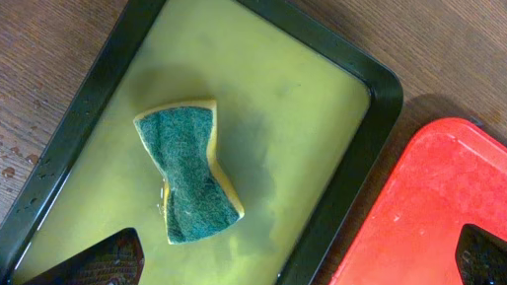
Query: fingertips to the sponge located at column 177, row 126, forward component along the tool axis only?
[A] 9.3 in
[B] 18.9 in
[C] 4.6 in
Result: C
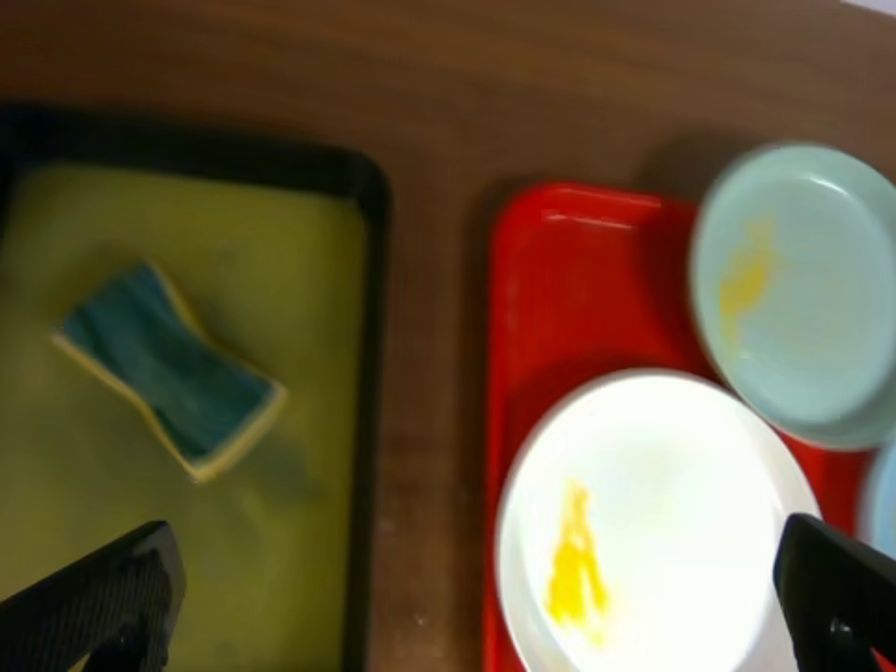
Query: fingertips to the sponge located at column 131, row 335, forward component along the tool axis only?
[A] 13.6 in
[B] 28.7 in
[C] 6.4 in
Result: C
